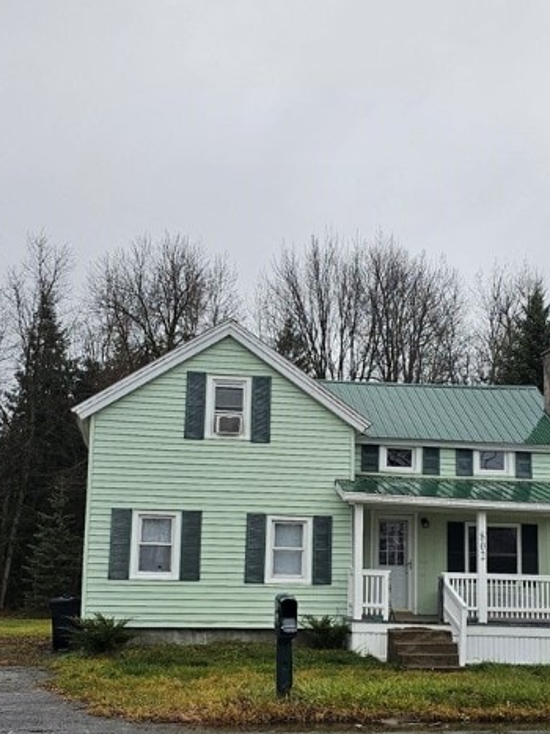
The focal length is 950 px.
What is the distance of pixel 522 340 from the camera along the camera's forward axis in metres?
39.8

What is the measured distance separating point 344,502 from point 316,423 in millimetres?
1835

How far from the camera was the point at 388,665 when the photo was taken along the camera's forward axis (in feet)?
57.6

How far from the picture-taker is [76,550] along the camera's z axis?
126 feet

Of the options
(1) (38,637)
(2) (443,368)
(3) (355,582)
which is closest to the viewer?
(3) (355,582)

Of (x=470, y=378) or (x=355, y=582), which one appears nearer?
(x=355, y=582)

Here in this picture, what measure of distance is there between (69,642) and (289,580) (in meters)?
4.74

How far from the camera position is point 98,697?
13070 mm

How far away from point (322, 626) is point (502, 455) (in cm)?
666

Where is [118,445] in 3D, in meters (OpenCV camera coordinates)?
(-3.30, 1.67, 20.34)

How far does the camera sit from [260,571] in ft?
66.0

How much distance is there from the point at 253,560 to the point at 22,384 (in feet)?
83.2

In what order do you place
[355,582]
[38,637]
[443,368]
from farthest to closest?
1. [443,368]
2. [38,637]
3. [355,582]

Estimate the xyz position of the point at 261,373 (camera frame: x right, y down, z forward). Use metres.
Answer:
(-0.28, 0.15, 20.92)

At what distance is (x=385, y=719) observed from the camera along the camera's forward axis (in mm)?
11623

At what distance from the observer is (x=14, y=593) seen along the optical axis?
41.9 m

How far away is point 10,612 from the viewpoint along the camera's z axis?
40119 millimetres

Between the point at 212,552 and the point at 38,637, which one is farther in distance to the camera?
the point at 38,637

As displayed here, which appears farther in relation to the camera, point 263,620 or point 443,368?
point 443,368

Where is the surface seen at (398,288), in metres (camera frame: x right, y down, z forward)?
(5.92, -3.75, 45.70)

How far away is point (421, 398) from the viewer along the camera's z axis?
80.1ft

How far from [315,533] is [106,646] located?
4.95 metres

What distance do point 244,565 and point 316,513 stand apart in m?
1.91
